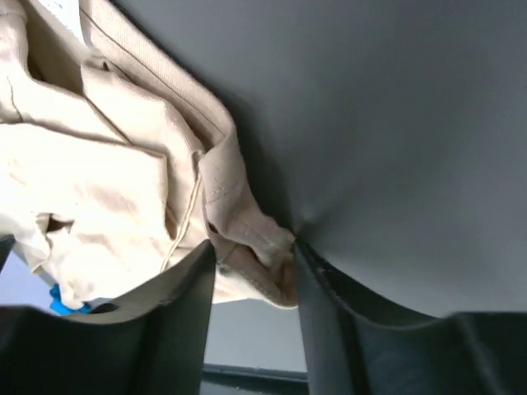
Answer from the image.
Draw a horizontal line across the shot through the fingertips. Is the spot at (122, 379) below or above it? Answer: below
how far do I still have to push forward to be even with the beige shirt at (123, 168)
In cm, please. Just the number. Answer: 4
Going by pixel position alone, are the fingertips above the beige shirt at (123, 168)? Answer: no
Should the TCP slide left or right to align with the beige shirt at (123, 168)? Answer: left
